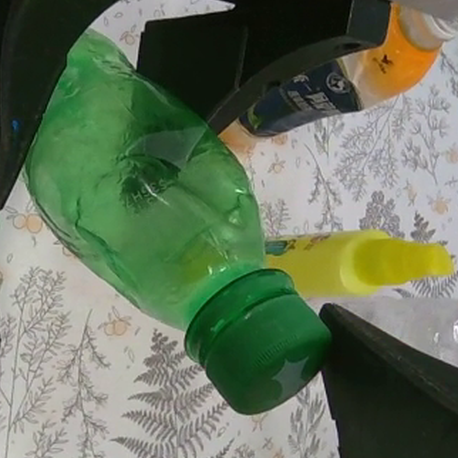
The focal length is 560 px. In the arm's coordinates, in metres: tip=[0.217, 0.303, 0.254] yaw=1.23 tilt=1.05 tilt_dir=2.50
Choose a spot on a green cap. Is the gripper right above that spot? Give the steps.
Green cap: pixel (256, 339)
Spot straight below the gripper: (156, 318)
Gap right in the image ≈ 0.009 m
Gap up in the image ≈ -0.004 m
Image right, in the arm's axes = (cos(yaw), sin(yaw)) = (cos(1.23), sin(1.23)) = (0.334, 0.942)
Image up, in the arm's axes = (-sin(yaw), cos(yaw)) = (-0.942, 0.334)
Move = gap right * image right + gap up * image up = 0.009 * (0.334, 0.942) + (-0.004) * (-0.942, 0.334) = (0.007, 0.007) m
Goal = tip + move = (0.217, 0.303) + (0.007, 0.007) = (0.224, 0.310) m
Distance to move = sqrt(0.007^2 + 0.007^2) = 0.010 m
Lined up (within 0.02 m)? 0.010 < 0.02, so yes
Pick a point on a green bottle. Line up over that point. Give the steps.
Green bottle: pixel (134, 182)
Spot straight below the gripper: (156, 318)
Gap right in the image ≈ -0.005 m
Gap up in the image ≈ 0.036 m
Image right, in the arm's axes = (cos(yaw), sin(yaw)) = (cos(1.23), sin(1.23)) = (0.334, 0.942)
Image up, in the arm's axes = (-sin(yaw), cos(yaw)) = (-0.942, 0.334)
Move = gap right * image right + gap up * image up = -0.005 * (0.334, 0.942) + 0.036 * (-0.942, 0.334) = (-0.036, 0.007) m
Goal = tip + move = (0.217, 0.303) + (-0.036, 0.007) = (0.181, 0.310) m
Distance to move = sqrt((-0.036)^2 + 0.007^2) = 0.037 m
Lined up before moving (within 0.02 m)? 0.037 >= 0.02, so no
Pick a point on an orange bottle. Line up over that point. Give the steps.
Orange bottle: pixel (361, 80)
Spot straight below the gripper: (156, 318)
Gap right in the image ≈ 0.159 m
Gap up in the image ≈ 0.123 m
Image right, in the arm's axes = (cos(yaw), sin(yaw)) = (cos(1.23), sin(1.23)) = (0.334, 0.942)
Image up, in the arm's axes = (-sin(yaw), cos(yaw)) = (-0.942, 0.334)
Move = gap right * image right + gap up * image up = 0.159 * (0.334, 0.942) + 0.123 * (-0.942, 0.334) = (-0.063, 0.191) m
Goal = tip + move = (0.217, 0.303) + (-0.063, 0.191) = (0.154, 0.494) m
Distance to move = sqrt((-0.063)^2 + 0.191^2) = 0.201 m
Lined up before moving (within 0.02 m)? 0.201 >= 0.02, so no
